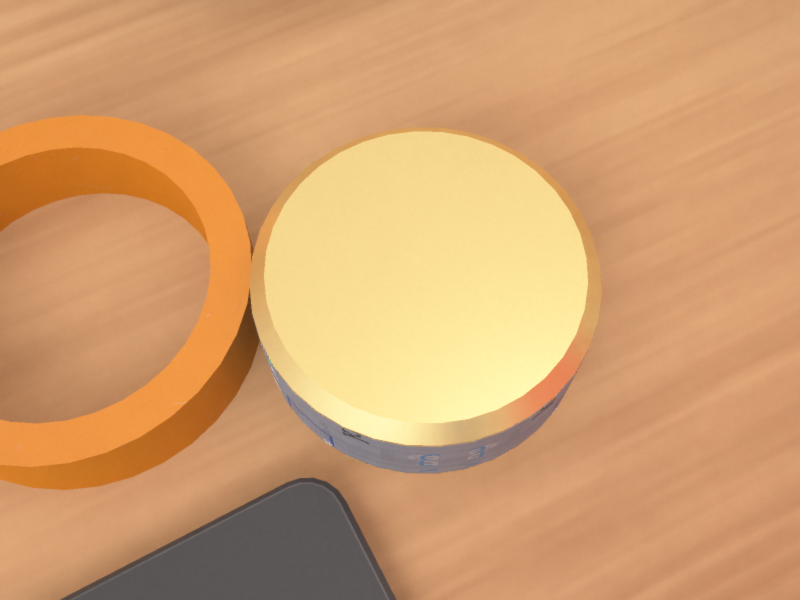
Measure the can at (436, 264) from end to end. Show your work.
Real size: about 8.7 cm
Edges: (340, 451), (500, 143)
Size in the image = sqrt((500 - 340)^2 + (451 - 143)^2) = 347 px
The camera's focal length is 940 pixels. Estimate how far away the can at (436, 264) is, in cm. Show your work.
Distance = focal length * real size / size in the image = 940 * 8.7 / 347 = 23.6 cm
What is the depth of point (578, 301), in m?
0.220
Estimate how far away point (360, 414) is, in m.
0.209
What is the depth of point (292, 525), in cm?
22.5
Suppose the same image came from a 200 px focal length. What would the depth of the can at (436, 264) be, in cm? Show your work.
Distance = focal length * real size / size in the image = 200 * 8.7 / 347 = 5.0 cm
